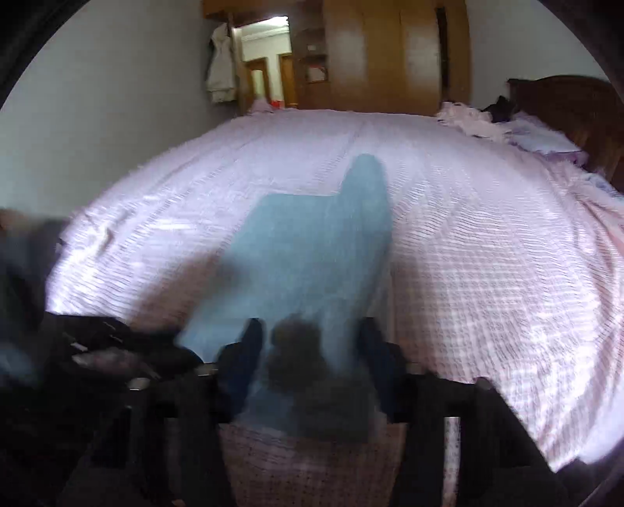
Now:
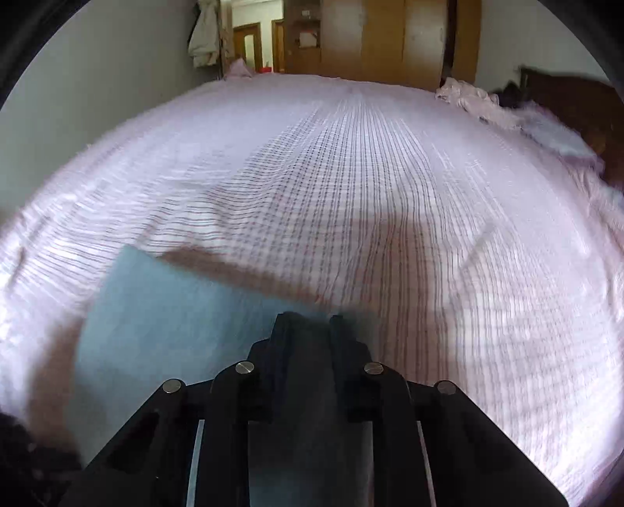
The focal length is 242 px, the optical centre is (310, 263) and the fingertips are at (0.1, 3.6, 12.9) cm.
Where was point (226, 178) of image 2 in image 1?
[303, 184]
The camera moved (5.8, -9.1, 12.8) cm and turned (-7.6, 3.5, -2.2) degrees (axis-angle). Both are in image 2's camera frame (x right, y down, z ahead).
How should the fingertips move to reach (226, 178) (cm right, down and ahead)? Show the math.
Same point in image 1: (303, 184)
Lens distortion: too large to triangulate
Estimated depth: about 23.0 cm
Right of the camera: about -8.8 cm
Down from the camera: about -8.9 cm
Offset = (right, down, depth) - fingertips = (-8.8, -8.9, 23.0) - (0.1, 3.6, 12.9) = (-8.9, -12.5, 10.1) cm
Between the fingers? no
